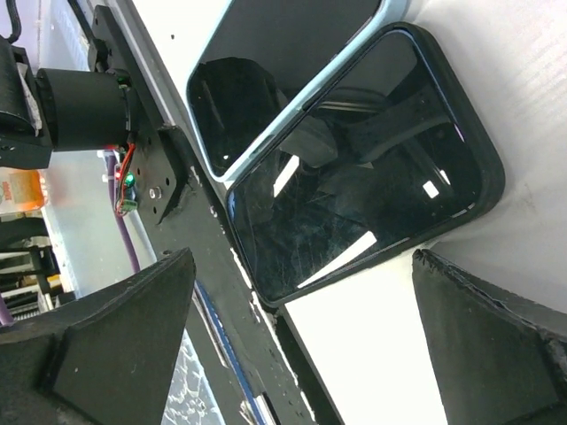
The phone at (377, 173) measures 7.5 cm across.
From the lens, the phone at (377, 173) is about 14.8 cm away.
